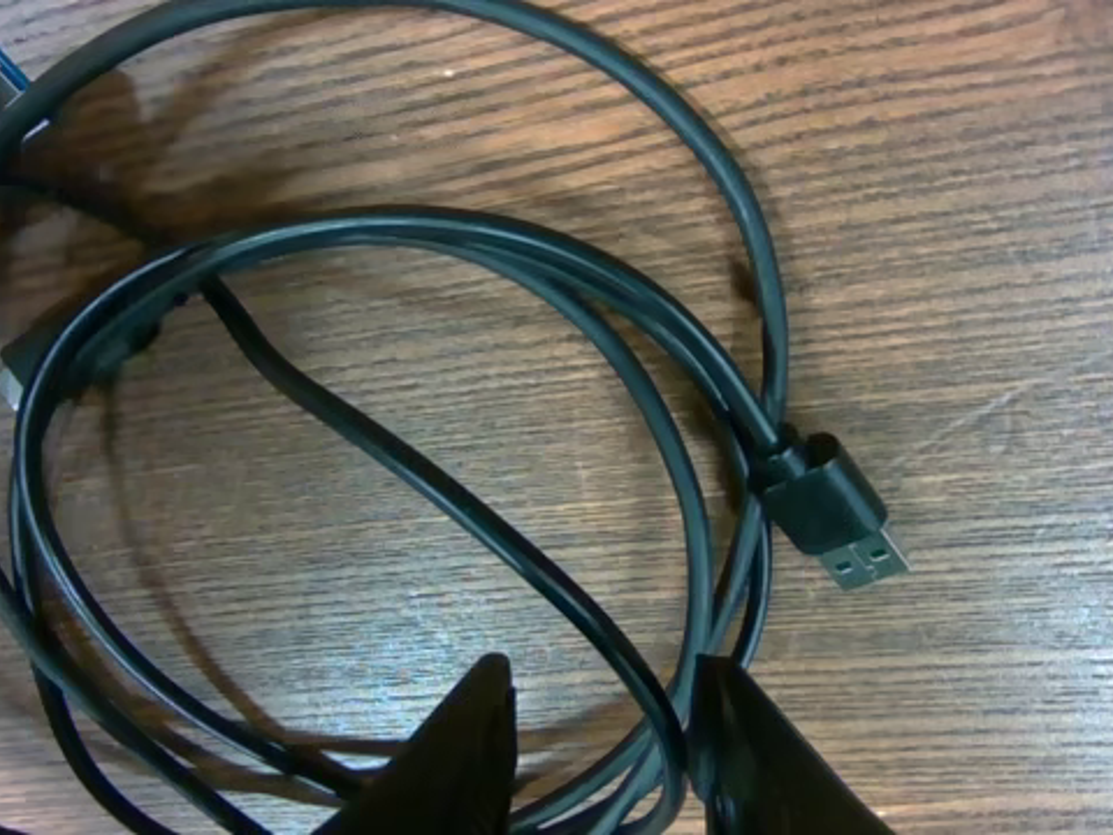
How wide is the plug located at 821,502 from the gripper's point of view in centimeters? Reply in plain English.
Around 1.5 cm across.

